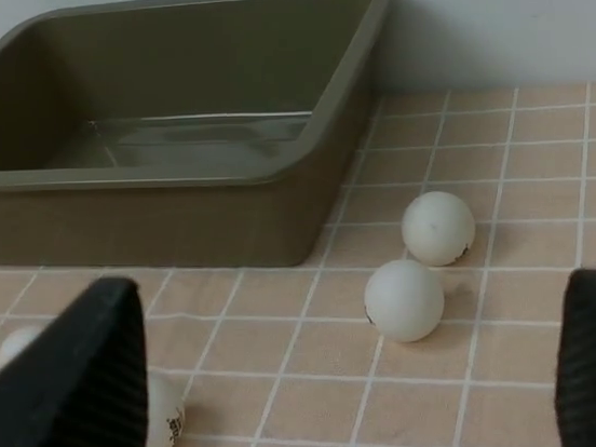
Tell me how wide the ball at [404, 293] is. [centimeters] Something like 4 centimeters.
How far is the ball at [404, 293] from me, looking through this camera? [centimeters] It's about 47 centimeters away.
